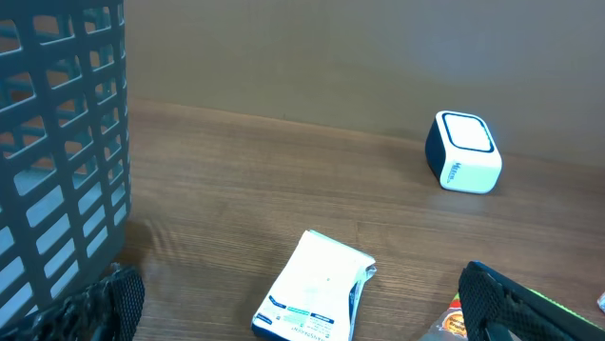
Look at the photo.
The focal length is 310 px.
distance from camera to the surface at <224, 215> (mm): 367
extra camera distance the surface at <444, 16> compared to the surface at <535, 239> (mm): 102
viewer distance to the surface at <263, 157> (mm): 493
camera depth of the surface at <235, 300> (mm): 276
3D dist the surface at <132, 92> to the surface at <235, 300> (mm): 526
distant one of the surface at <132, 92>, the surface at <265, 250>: surface at <132, 92>
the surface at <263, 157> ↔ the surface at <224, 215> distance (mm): 149
